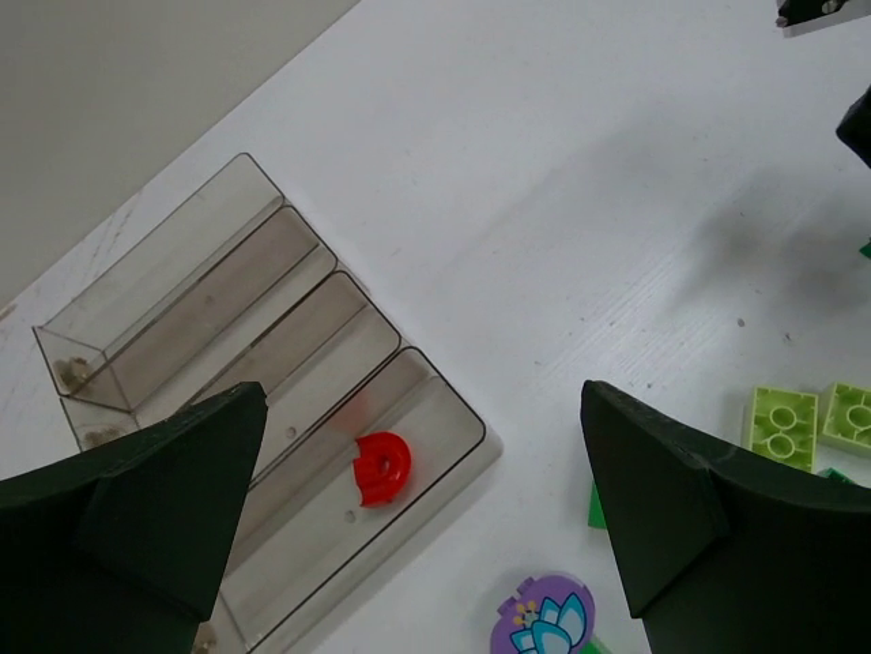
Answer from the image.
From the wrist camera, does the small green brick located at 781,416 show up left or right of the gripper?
right
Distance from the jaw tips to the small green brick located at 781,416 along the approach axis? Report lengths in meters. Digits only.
0.069
